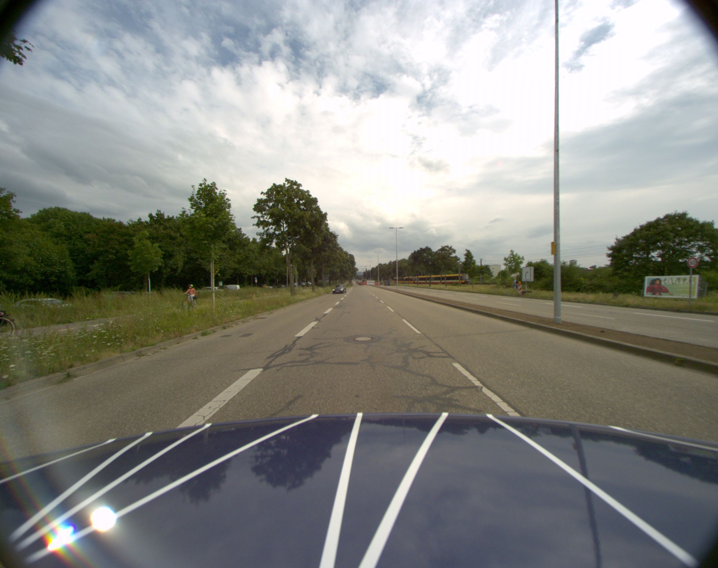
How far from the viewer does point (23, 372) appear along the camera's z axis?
14.4 ft

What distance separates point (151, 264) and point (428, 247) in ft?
191

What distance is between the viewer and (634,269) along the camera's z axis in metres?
36.5

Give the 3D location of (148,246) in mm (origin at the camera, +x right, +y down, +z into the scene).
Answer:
(-15992, -3008, 19026)

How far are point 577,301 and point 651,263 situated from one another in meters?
24.2

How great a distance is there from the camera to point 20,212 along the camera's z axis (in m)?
18.5

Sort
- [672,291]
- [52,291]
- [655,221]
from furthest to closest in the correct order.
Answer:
[655,221] → [52,291] → [672,291]

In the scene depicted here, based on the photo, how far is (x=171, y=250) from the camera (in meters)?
29.8

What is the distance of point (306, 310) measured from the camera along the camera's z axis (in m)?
16.8

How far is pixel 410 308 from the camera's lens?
16.7 meters

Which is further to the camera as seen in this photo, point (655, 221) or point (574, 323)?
point (655, 221)

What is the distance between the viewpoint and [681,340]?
730 cm

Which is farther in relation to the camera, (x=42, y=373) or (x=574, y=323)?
(x=574, y=323)

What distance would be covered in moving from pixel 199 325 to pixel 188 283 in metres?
46.7

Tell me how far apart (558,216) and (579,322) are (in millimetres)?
5886

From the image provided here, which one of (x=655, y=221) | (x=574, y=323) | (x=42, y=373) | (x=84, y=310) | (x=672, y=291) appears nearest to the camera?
(x=42, y=373)

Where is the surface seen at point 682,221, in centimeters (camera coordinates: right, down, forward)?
(4368, -883, 3424)

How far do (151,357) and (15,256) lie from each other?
2626 centimetres

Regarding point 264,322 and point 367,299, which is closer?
point 264,322

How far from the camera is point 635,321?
36.3 feet

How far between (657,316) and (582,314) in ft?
12.5

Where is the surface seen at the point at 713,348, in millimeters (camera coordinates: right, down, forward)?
(8899, 1555, 6348)

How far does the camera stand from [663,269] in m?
36.1
